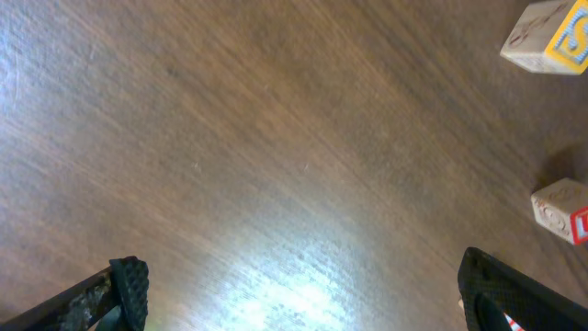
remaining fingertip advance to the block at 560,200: 11 centimeters
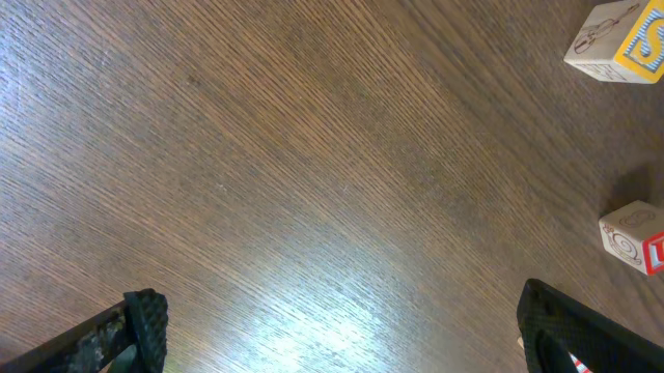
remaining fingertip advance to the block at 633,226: 11 centimeters
